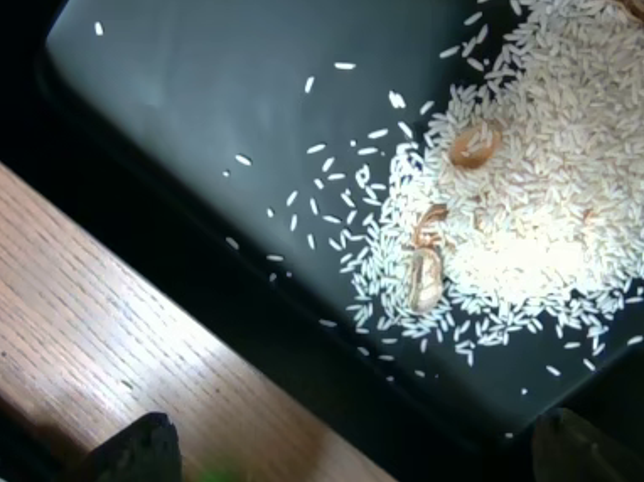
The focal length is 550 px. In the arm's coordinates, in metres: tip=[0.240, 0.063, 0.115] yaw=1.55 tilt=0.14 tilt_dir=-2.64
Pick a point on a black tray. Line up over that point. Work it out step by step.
Black tray: at (117, 113)
Spot straight below the gripper: (372, 231)
Error right in the image ≈ -0.098 m
Error up in the image ≈ 0.043 m
Image right, in the arm's axes = (cos(yaw), sin(yaw)) = (cos(1.55), sin(1.55)) = (0.021, 1.000)
Image up, in the arm's axes = (-sin(yaw), cos(yaw)) = (-1.000, 0.021)
Move = error right × image right + error up × image up = -0.098 × (0.021, 1.000) + 0.043 × (-1.000, 0.021) = (-0.045, -0.097) m
Target = tip + move = (0.240, 0.063) + (-0.045, -0.097) = (0.195, -0.034) m
Distance to move = √((-0.045)² + (-0.097)²) = 0.107 m
Lined up before moving (within 0.02 m)? 0.107 ≥ 0.02, so no
